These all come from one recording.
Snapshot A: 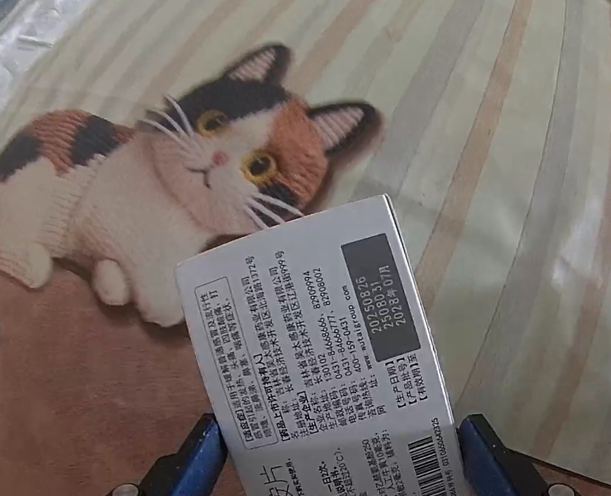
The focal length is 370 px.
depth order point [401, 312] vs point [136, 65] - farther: point [136, 65]
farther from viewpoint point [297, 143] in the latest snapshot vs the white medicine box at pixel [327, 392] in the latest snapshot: point [297, 143] in the latest snapshot
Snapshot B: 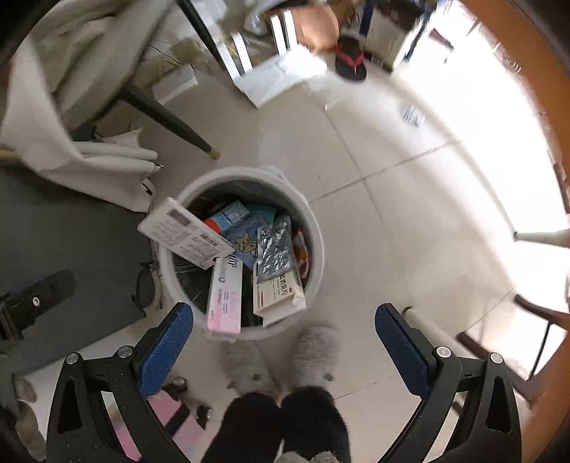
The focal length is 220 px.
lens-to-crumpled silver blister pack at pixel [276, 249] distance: 333 mm
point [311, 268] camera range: 287 mm
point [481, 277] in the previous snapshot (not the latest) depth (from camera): 157 mm
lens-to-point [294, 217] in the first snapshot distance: 171 mm
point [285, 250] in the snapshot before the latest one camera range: 116 mm
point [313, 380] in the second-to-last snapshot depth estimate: 107 mm
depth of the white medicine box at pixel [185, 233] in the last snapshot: 283 mm
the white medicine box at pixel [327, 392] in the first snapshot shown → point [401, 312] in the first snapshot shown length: 33 mm
